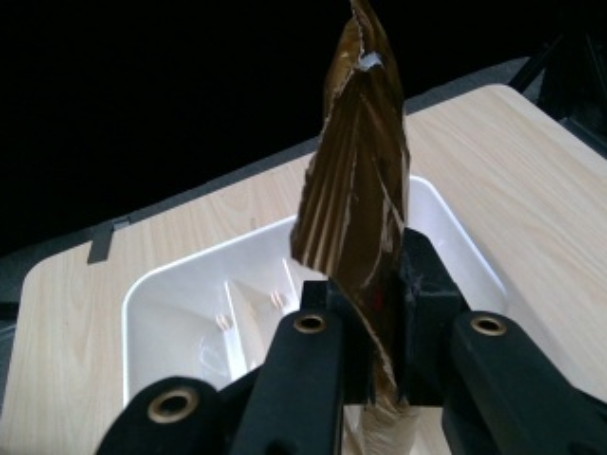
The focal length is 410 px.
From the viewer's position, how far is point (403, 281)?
82 mm

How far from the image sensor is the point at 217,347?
1.164 feet

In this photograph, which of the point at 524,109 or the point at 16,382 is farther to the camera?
the point at 524,109

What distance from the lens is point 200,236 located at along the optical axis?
450 millimetres

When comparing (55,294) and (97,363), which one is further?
(55,294)

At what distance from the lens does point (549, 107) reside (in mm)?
1211

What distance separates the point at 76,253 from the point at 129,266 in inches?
3.05

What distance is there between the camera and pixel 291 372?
6.2 cm

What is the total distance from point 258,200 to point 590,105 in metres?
1.200

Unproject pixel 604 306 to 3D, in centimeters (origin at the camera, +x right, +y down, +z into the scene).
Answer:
(23.3, 6.1, 30.1)

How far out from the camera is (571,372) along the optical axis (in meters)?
0.280

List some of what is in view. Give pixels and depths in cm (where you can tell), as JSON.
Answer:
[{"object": "bag", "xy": [355, 190]}, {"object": "tray wall", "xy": [239, 317], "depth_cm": 34.0}]

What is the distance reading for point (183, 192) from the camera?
51.37 inches

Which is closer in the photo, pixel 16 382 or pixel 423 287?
pixel 423 287

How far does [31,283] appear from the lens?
1.520 ft

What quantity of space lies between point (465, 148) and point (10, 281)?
4.902 feet

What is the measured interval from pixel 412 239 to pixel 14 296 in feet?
5.120

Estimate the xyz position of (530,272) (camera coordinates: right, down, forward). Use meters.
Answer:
(0.191, 0.038, 0.334)
